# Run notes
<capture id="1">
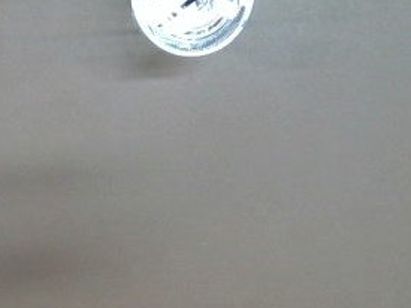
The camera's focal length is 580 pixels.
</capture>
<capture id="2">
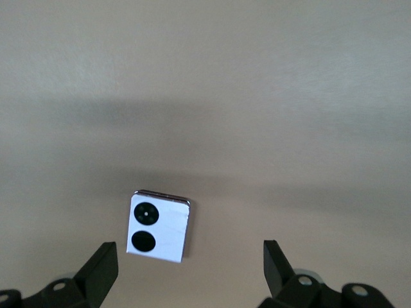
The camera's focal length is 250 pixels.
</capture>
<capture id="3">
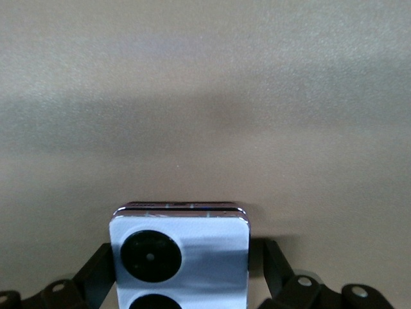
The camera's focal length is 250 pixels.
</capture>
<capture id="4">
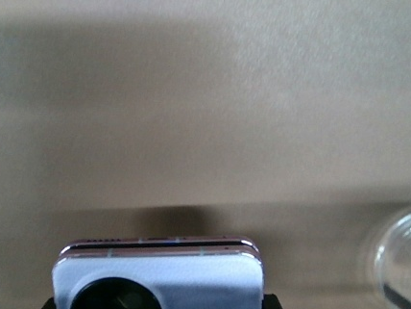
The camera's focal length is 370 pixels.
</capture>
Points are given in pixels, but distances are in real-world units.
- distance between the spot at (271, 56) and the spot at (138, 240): 0.09 m.
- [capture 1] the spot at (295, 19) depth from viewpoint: 0.63 m.
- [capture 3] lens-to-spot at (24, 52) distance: 0.12 m.
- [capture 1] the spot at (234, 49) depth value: 0.62 m.
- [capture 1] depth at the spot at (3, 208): 0.61 m.
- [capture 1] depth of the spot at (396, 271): 0.68 m.
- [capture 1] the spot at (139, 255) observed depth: 0.64 m.
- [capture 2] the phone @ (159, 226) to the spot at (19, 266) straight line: 0.24 m.
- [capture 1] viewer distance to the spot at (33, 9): 0.59 m.
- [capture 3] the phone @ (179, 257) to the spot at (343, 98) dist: 0.11 m.
